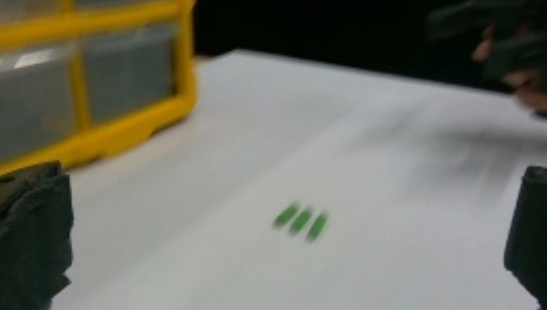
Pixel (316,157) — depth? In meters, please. Around 0.402 meters.
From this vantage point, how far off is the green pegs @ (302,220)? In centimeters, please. Around 31.1 centimeters.
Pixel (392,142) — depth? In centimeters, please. Around 43.9 centimeters.
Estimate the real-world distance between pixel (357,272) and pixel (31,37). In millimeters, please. Around 266 millimeters.
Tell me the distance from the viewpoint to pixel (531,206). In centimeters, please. Around 8.7 centimeters.
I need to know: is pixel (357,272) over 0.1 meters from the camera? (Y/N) Y.
